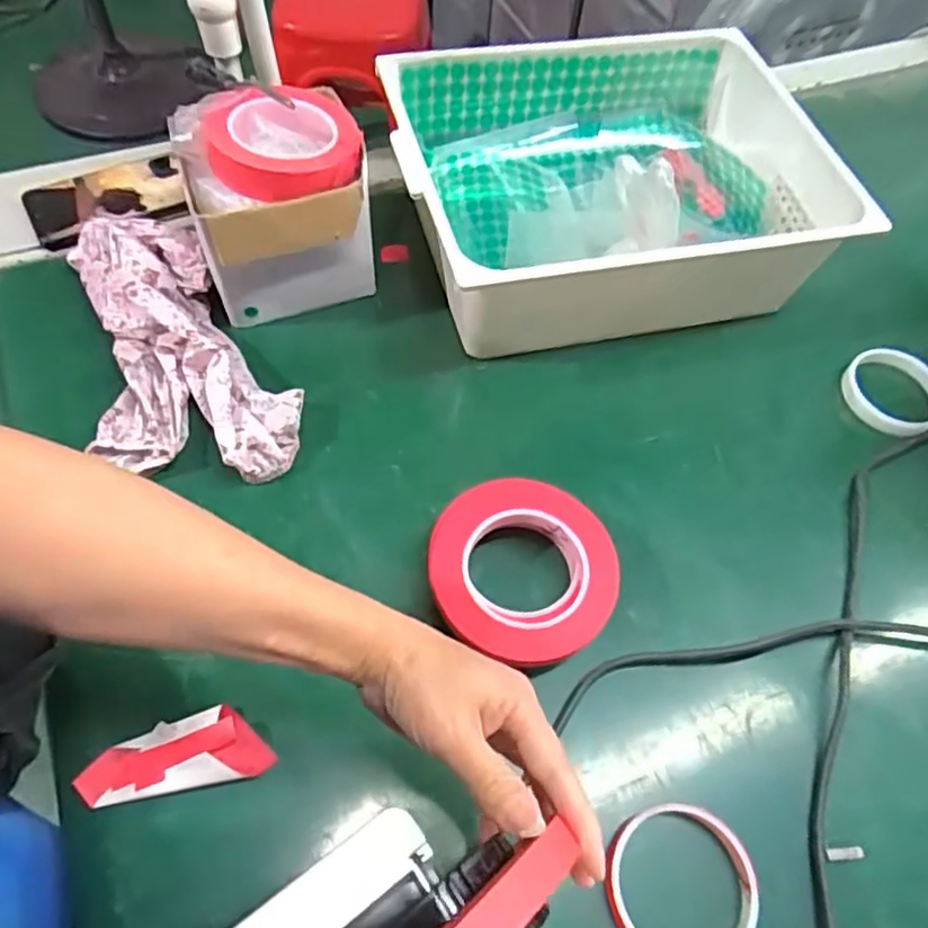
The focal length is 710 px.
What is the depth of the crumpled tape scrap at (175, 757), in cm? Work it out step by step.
Opposite edges: (72, 788), (271, 748)
True size ≈ 12.2 cm
Apparent size = sqrt((271 - 72)^2 + (788 - 748)^2) = 203 px
Distance from the camera = focal length * true size / apparent size = 710 * 12.2 / 203 = 42.7 cm
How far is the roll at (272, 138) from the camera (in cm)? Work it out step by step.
Opposite edges: (201, 142), (363, 143)
True size ≈ 12.5 cm
Apparent size = sqrt((363 - 201)^2 + (143 - 142)^2) = 162 px
Distance from the camera = focal length * true size / apparent size = 710 * 12.5 / 162 = 54.8 cm
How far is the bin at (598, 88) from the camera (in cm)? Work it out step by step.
Opposite edges: (435, 268), (876, 200)
True size ≈ 39.8 cm
Apparent size = sqrt((876 - 435)^2 + (268 - 200)^2) = 446 px
Distance from the camera = focal length * true size / apparent size = 710 * 39.8 / 446 = 63.4 cm
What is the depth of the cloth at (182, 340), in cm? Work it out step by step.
Opposite edges: (139, 215), (139, 472)
True size ≈ 20.4 cm
Apparent size = 472 - 215 = 257 px
Distance from the camera = focal length * true size / apparent size = 710 * 20.4 / 257 = 56.4 cm
